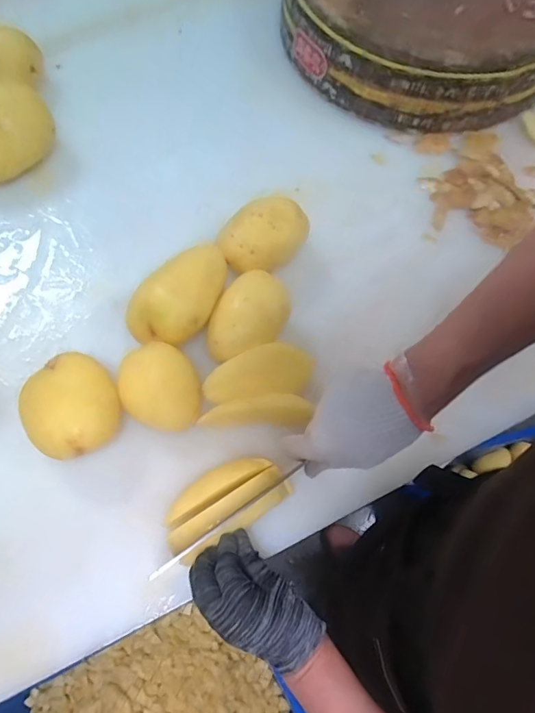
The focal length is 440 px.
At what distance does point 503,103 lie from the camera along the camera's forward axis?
0.737 m

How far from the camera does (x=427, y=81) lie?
2.277 feet

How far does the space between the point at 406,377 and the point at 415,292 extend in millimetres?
287

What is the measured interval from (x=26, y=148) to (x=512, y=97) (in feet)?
2.202

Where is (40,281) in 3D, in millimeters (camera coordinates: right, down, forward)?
(-293, -89, 558)

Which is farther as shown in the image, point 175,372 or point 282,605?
point 175,372

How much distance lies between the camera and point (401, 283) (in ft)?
2.084

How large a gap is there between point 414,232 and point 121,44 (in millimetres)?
543

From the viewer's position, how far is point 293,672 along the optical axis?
1.062 feet

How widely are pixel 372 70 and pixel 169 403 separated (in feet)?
1.810

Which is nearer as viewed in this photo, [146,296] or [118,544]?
[118,544]

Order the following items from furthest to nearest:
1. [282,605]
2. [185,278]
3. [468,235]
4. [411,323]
[468,235]
[411,323]
[185,278]
[282,605]

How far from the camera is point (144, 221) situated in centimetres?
60.1

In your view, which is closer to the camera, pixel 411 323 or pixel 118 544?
pixel 118 544

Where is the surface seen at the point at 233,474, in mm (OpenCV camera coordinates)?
(-36, 127, 438)

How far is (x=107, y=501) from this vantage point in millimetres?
434

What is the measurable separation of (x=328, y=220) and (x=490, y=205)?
0.723ft

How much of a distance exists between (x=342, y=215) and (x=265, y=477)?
0.401 meters

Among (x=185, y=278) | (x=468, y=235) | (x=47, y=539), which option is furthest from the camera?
(x=468, y=235)

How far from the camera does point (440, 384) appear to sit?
359 mm

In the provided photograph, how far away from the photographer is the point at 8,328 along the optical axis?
20.50 inches

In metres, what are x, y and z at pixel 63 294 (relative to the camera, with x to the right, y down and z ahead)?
(-0.260, -0.071, 0.551)

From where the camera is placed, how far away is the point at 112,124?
2.276 ft
